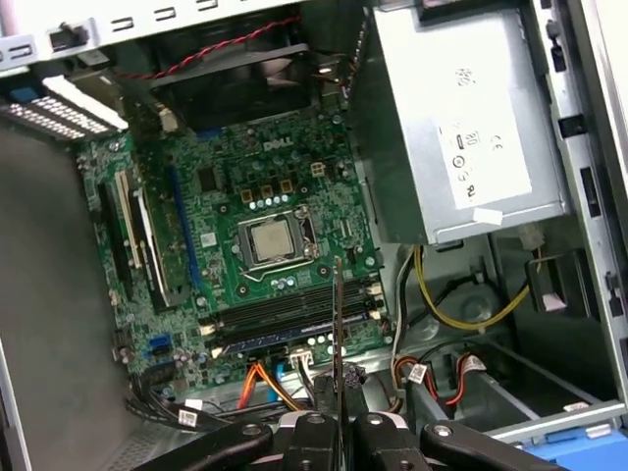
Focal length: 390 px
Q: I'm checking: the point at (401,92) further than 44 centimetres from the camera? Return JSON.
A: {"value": false}
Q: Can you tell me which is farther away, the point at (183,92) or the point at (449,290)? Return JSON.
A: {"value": "point at (449,290)"}
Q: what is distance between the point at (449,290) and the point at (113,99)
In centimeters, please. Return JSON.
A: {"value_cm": 32.1}
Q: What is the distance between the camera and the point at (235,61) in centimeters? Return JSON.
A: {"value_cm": 20.7}
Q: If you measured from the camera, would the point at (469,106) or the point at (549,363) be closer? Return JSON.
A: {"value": "point at (469,106)"}
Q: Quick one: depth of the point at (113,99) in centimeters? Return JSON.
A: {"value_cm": 28.2}
